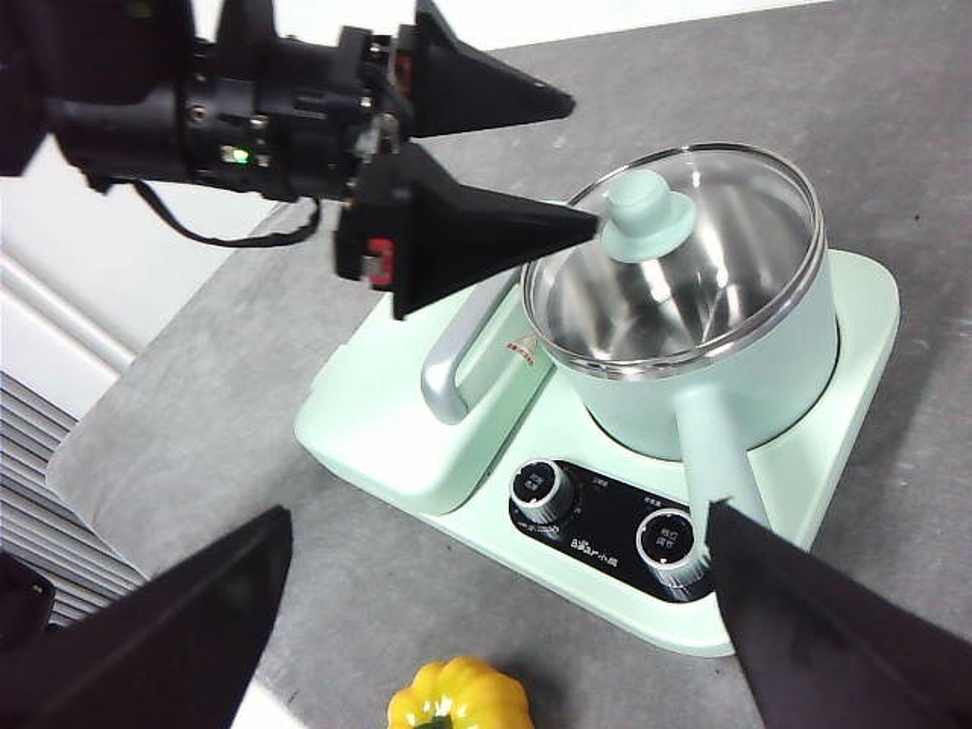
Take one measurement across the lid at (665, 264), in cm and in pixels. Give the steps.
Physical size ≈ 15.3 cm
Endpoints: (536, 330), (813, 191)
Size in the image = √((813 − 536)² + (330 − 191)²) = 310 px
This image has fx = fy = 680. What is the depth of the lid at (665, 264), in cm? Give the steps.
Distance = focal length × physical size / size in the image = 680 × 15.3 / 310 = 33.6 cm
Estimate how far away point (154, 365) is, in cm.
84.2
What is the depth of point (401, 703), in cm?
37.5
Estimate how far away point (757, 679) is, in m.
0.103
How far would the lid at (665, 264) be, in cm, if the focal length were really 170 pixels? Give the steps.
Distance = focal length × physical size / size in the image = 170 × 15.3 / 310 = 8.4 cm
